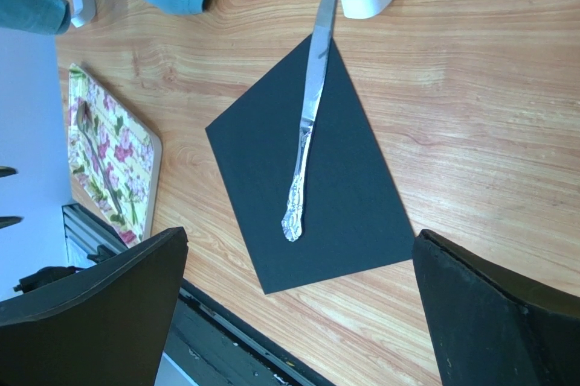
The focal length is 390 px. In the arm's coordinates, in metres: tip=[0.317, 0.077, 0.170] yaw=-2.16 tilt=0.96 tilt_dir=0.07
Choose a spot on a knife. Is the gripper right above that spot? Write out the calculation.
Knife: pixel (326, 10)
Spot straight below the gripper: (452, 183)
Error right in the image ≈ -0.105 m
Error up in the image ≈ 0.130 m
Image right, in the arm's axes = (cos(yaw), sin(yaw)) = (cos(-2.16), sin(-2.16)) = (-0.556, -0.831)
Image up, in the arm's axes = (-sin(yaw), cos(yaw)) = (0.831, -0.556)
Move = error right × image right + error up × image up = -0.105 × (-0.556, -0.831) + 0.130 × (0.831, -0.556) = (0.166, 0.015) m
Goal = tip + move = (0.317, 0.077) + (0.166, 0.015) = (0.483, 0.092) m
Distance to move = √(0.166² + 0.015²) = 0.167 m
Lined up (within 0.02 m)? 0.167 ≥ 0.02, so no
